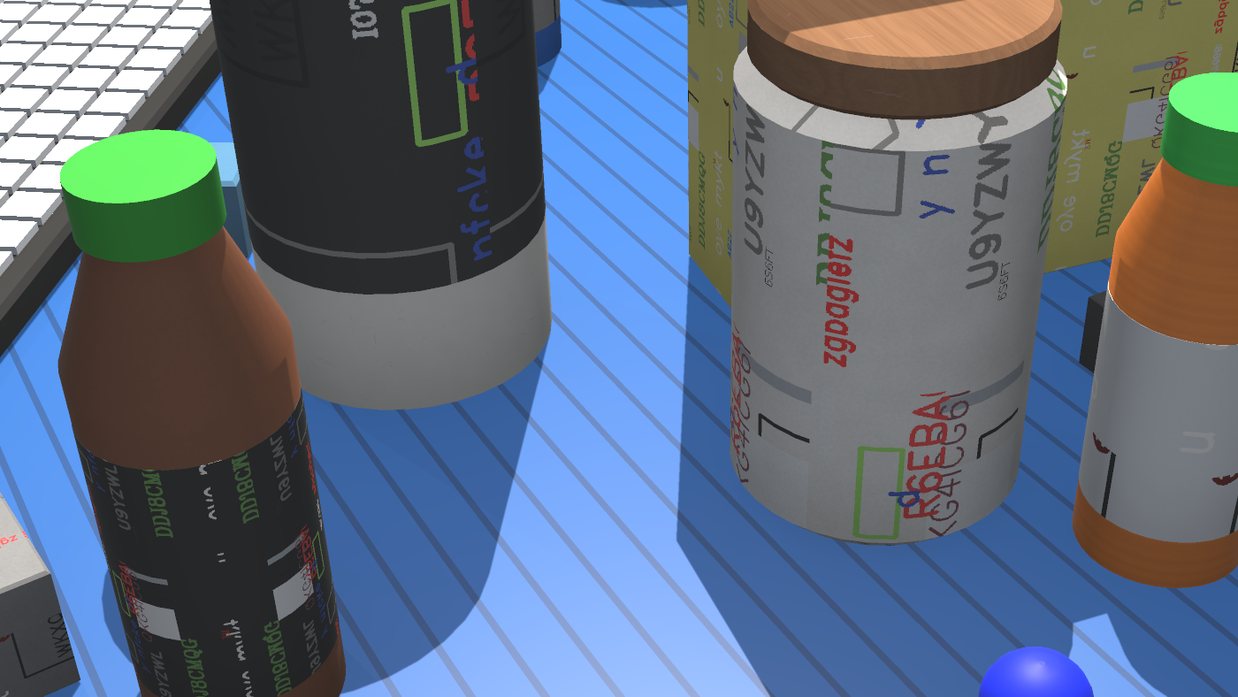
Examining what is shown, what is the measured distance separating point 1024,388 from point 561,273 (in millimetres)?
178

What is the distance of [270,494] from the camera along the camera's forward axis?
0.367 m

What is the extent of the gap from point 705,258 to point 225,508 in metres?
0.235

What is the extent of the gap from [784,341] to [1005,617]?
3.45 inches

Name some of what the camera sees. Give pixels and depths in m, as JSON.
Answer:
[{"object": "jar", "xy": [889, 256], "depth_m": 0.397}]

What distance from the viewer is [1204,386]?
1.320ft

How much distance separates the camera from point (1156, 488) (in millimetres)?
422

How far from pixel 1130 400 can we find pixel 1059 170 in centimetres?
14.1

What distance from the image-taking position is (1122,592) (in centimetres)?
43.6

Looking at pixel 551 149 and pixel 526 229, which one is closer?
pixel 526 229

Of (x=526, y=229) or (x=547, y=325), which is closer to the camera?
(x=526, y=229)

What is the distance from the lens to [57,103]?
0.644 meters

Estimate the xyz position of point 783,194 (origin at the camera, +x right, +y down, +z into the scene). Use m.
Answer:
(0.038, -0.036, 0.402)

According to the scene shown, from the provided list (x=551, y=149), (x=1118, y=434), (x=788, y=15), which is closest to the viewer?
(x=788, y=15)

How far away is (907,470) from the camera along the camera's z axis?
432mm

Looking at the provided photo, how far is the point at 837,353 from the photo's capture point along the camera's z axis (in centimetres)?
41.6

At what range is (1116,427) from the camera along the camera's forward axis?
1.385ft

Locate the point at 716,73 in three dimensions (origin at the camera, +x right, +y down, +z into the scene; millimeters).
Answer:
(29, -81, 514)
